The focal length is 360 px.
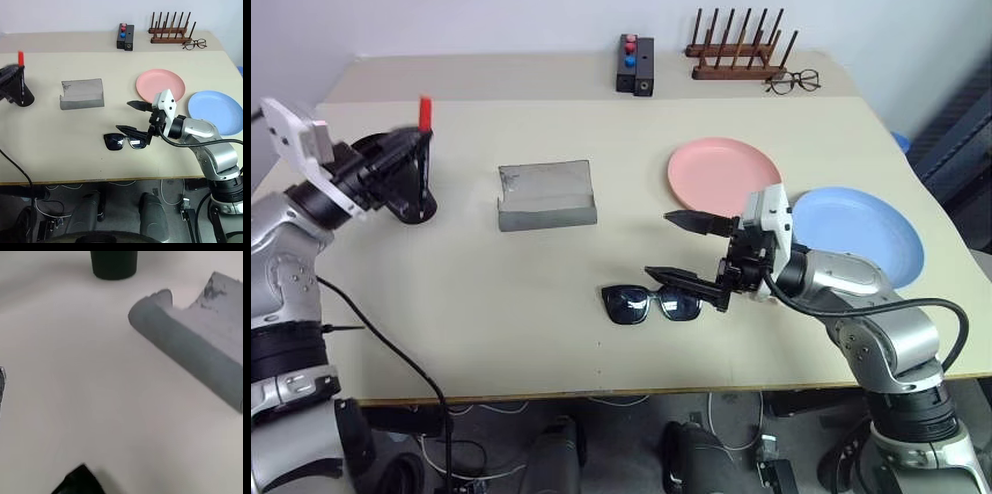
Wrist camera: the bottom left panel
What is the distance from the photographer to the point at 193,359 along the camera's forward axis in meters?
0.295

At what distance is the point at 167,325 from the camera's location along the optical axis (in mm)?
313

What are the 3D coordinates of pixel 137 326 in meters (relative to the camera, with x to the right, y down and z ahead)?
(0.015, -0.045, 0.350)

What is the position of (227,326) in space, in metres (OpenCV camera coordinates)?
(0.106, -0.047, 0.364)

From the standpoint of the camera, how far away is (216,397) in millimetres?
285

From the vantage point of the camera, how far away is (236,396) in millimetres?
267

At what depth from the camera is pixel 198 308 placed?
39.0 cm

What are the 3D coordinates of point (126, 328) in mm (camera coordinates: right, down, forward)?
(5, -46, 366)

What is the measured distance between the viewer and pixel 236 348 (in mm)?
334

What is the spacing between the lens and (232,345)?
338 millimetres

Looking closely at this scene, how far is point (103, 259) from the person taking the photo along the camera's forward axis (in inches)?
17.20

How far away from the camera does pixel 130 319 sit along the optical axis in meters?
0.353
